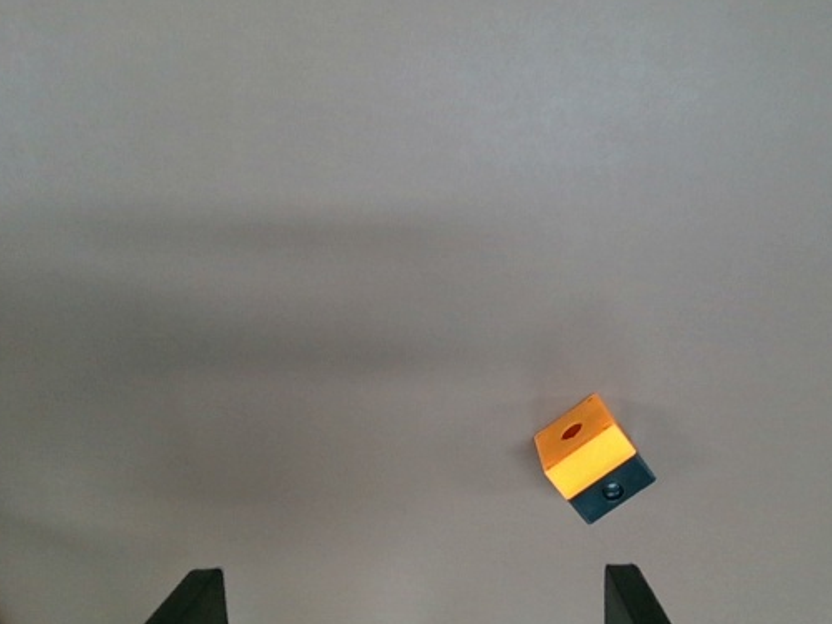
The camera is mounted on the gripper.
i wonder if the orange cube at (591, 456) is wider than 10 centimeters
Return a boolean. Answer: false
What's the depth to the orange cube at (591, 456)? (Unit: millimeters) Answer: 532 millimeters
